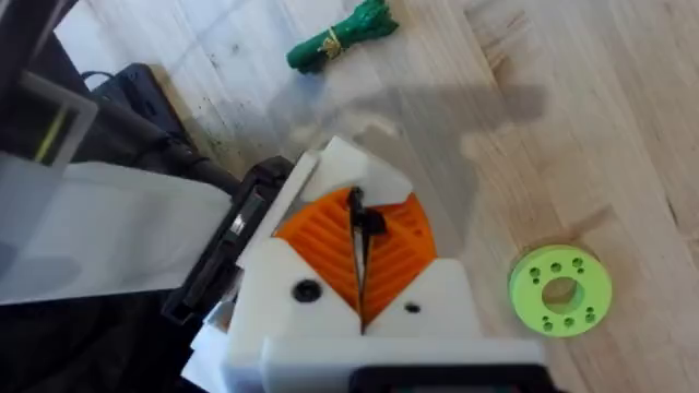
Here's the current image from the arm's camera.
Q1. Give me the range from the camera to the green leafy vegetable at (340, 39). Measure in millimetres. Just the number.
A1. 350

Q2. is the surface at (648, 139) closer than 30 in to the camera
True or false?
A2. True.

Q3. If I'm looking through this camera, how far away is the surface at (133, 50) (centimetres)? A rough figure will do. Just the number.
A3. 40

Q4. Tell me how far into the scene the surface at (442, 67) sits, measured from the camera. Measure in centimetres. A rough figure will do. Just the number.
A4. 36

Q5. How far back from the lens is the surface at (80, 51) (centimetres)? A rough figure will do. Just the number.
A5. 40

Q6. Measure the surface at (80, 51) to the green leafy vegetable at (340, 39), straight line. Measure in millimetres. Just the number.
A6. 270

